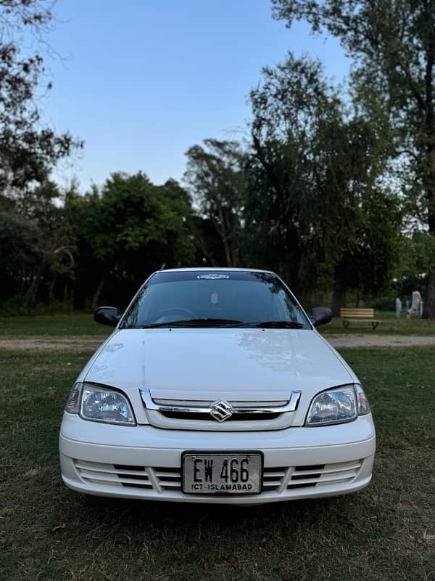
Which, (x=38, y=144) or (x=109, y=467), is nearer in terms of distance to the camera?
(x=109, y=467)

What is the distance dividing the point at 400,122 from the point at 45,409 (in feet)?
70.0

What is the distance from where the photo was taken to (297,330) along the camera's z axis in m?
3.68

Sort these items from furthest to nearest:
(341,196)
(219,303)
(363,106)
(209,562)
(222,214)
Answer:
(222,214), (363,106), (341,196), (219,303), (209,562)

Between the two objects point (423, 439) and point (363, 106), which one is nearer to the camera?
point (423, 439)

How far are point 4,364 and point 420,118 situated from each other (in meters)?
20.3

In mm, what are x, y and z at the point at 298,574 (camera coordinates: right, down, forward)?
(369, 1292, 2352)

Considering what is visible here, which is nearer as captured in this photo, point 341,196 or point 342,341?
point 342,341

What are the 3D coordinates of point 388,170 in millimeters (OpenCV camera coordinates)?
(5731, -4027, 17297)

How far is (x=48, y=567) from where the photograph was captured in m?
2.38

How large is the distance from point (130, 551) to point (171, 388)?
2.68ft

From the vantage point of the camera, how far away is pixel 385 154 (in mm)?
15836

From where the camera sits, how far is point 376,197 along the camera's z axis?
52.1 ft

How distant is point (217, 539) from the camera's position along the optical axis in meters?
2.65

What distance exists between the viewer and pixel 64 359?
8859mm

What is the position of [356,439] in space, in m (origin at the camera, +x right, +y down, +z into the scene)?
(0.71, 0.76, 2.62)

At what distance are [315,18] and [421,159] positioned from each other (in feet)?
23.7

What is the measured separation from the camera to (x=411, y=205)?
57.2ft

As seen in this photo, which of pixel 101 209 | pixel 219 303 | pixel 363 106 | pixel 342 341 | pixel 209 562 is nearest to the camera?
pixel 209 562

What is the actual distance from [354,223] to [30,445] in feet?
41.2

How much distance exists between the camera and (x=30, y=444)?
4.12 meters

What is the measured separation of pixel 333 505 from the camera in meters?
3.11

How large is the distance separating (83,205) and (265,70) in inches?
797
